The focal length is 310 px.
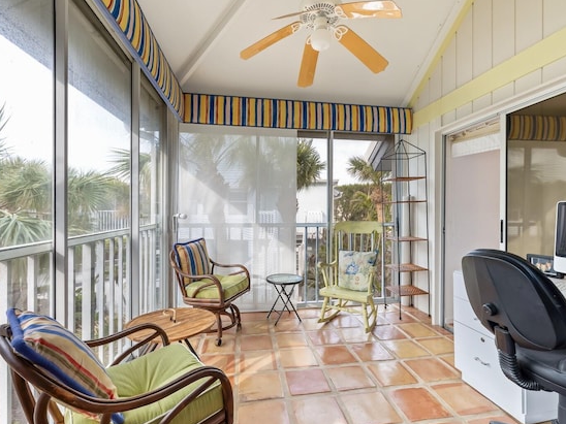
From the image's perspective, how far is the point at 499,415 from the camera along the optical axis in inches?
70.3

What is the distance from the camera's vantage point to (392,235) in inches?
151

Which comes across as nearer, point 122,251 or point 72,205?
point 72,205

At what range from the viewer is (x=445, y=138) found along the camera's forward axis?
3.17 meters

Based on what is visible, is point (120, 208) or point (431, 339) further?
point (431, 339)

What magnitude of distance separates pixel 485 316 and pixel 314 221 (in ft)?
7.97

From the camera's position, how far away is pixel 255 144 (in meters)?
3.50

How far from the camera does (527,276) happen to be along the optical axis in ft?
3.79

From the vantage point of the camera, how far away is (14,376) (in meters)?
0.96

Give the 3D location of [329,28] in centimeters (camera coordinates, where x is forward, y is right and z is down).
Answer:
(175, 27, -106)

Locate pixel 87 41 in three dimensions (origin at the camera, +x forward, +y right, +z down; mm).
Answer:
(1716, -1092, -952)

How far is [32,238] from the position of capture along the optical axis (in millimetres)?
1284

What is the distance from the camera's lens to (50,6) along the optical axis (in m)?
1.35

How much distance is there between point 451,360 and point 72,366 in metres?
2.60

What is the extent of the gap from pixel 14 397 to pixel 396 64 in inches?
148

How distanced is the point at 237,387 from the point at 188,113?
2691 mm

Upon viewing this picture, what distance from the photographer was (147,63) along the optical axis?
215 cm

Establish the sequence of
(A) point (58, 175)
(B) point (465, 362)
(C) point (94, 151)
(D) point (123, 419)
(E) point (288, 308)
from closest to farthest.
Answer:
(D) point (123, 419) → (A) point (58, 175) → (C) point (94, 151) → (B) point (465, 362) → (E) point (288, 308)

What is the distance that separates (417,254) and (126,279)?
3.01m

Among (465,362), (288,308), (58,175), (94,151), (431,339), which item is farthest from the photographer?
(288,308)

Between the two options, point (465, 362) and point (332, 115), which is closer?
point (465, 362)

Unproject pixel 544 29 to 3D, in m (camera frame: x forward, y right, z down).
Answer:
(2.03, 1.78, -1.24)

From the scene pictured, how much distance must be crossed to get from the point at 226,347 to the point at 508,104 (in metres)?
3.04
